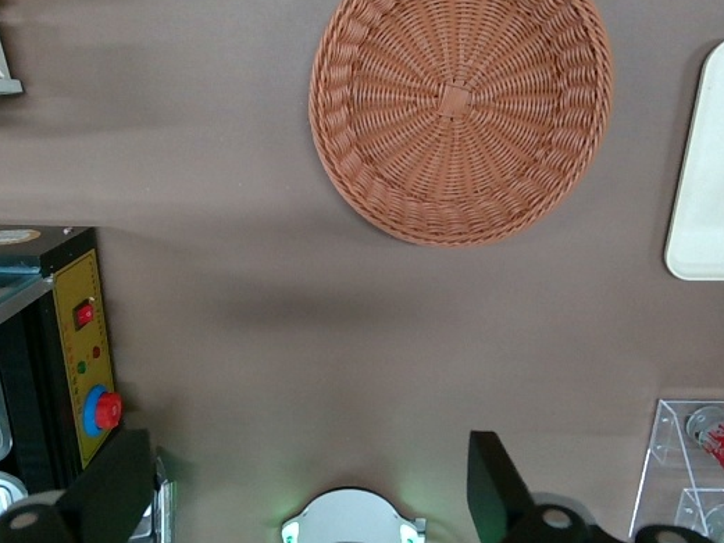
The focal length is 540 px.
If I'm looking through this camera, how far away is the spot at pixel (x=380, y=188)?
Around 58.1 centimeters

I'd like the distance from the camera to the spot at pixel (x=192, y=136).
Around 58.3 centimeters

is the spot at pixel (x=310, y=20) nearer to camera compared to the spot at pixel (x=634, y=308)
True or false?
True

